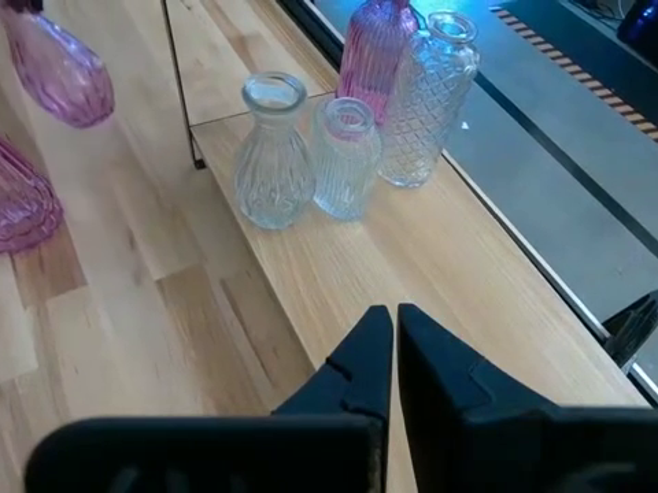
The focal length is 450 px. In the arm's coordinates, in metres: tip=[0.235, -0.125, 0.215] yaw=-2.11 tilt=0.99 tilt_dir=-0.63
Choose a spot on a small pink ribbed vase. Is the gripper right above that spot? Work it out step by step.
Small pink ribbed vase: pixel (61, 69)
Going straight down, the gripper lands at: (318, 474)
Offset right in the picture ≈ -0.212 m
Offset up in the picture ≈ 0.249 m
Picture right, in the arm's axes = (cos(yaw), sin(yaw)) = (cos(-2.11), sin(-2.11)) = (-0.513, -0.858)
Picture up, in the arm's axes = (-sin(yaw), cos(yaw)) = (0.858, -0.513)
Move = offset right · picture right + offset up · picture up = -0.212 · (-0.513, -0.858) + 0.249 · (0.858, -0.513) = (0.322, 0.054) m
Target = tip + move = (0.235, -0.125) + (0.322, 0.054) = (0.557, -0.071) m
Distance to move = √(0.322² + 0.054²) = 0.326 m
Lined up (within 0.02 m)? 0.326 ≥ 0.02, so no
